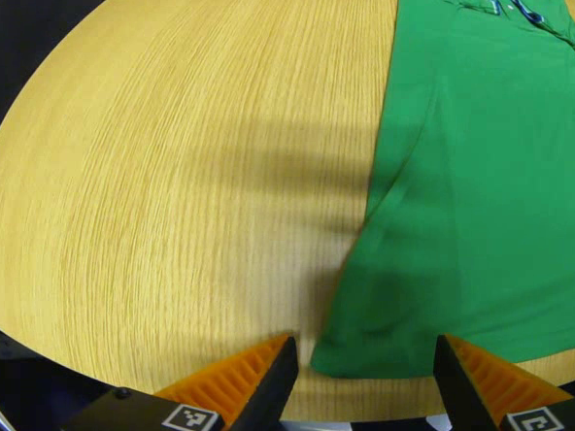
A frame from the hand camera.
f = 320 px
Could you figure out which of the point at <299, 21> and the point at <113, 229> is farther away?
The point at <299, 21>.
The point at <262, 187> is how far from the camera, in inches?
Its depth is about 6.5 in.
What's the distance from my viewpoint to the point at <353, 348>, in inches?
Looks like 5.2 in.
